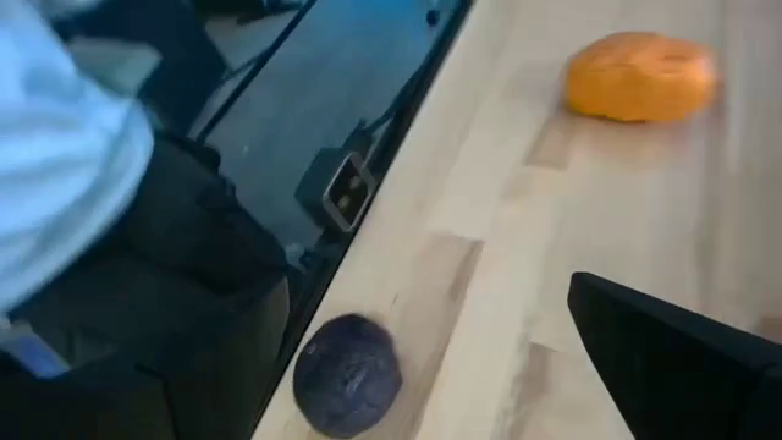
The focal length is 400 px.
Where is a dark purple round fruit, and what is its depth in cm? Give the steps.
Pixel: (346, 372)
Endpoints: (307, 417), (389, 335)
Span in the image = sqrt((389 - 307)^2 + (417 - 335)^2) = 116 px
True span: about 5.7 cm
Depth = focal length * true span / span in the image = 400 * 5.7 / 116 = 19.7 cm
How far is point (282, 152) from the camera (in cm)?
162.9
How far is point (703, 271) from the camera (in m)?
0.224
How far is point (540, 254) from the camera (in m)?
0.255
